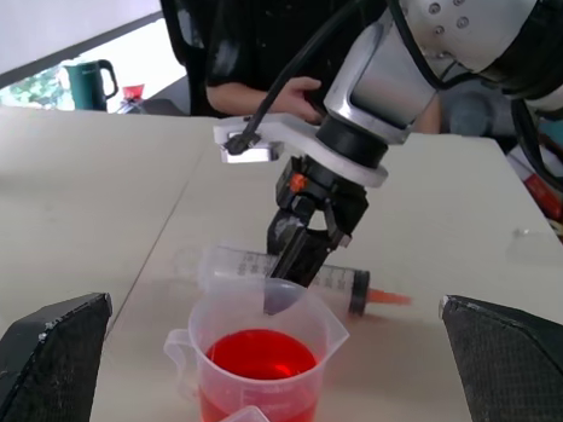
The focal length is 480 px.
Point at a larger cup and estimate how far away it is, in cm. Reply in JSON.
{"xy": [231, 308], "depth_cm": 27.7}
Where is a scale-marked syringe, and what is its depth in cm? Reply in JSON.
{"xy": [222, 264], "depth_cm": 40.6}
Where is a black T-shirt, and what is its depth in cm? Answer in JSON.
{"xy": [266, 19], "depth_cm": 91.2}
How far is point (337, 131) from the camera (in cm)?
28.7
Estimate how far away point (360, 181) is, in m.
0.293
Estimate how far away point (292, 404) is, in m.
0.235
